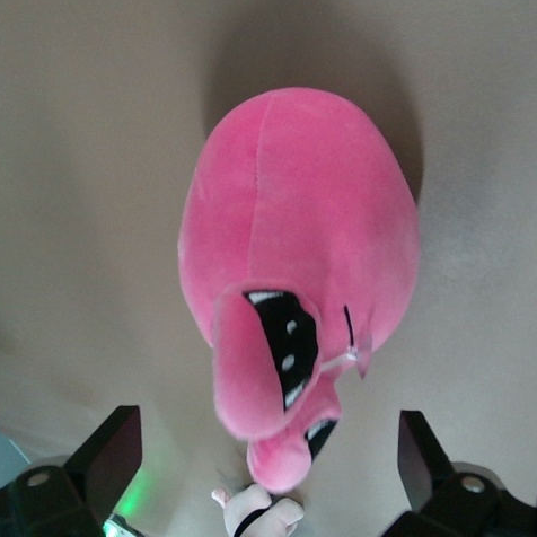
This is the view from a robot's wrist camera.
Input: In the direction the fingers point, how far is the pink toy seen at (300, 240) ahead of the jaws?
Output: 0.036 metres ahead.
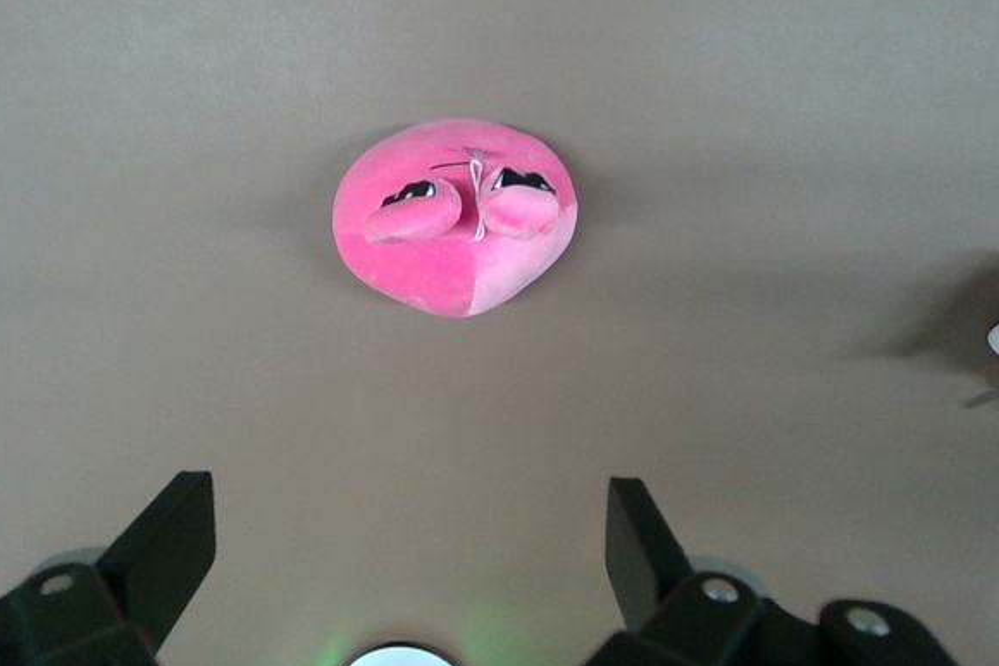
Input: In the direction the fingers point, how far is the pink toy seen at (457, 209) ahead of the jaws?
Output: 0.246 metres ahead.
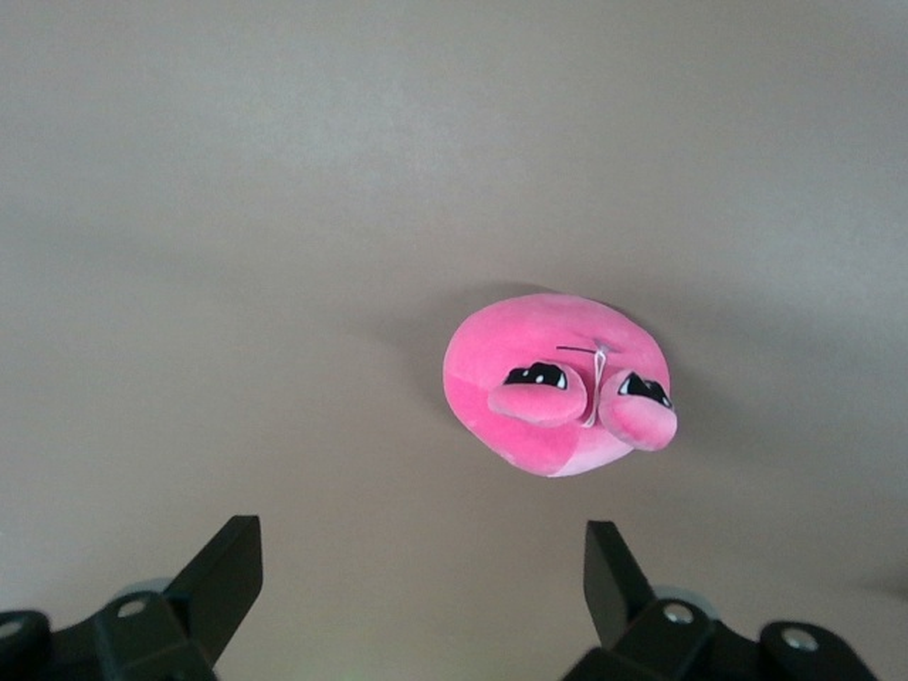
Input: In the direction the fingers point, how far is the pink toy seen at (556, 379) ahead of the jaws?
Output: 0.192 metres ahead.
